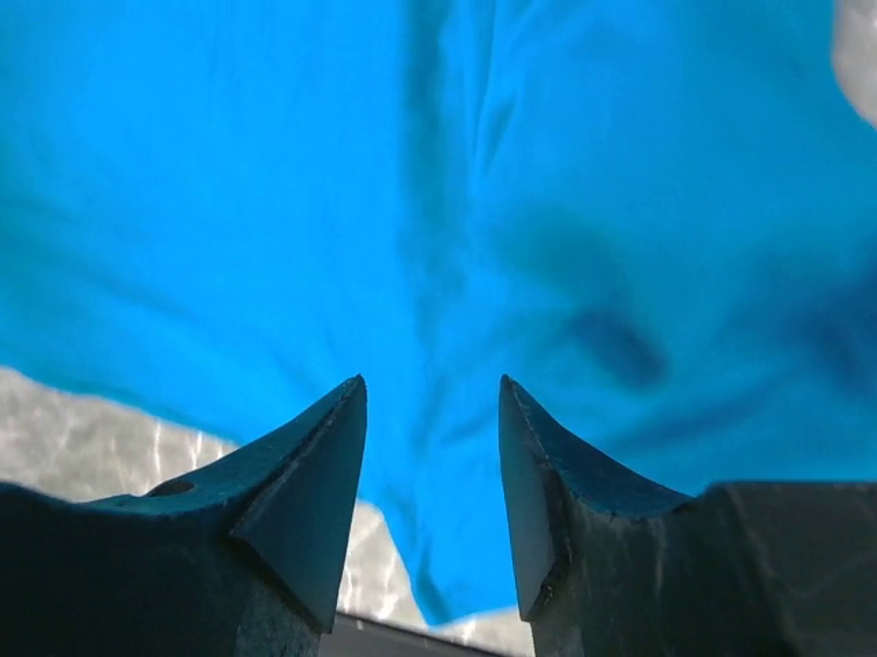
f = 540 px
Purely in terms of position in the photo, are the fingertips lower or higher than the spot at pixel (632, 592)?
higher
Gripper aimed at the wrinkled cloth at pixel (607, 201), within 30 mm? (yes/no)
no
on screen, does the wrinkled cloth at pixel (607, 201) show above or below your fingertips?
above
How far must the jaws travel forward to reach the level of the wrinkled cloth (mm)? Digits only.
61
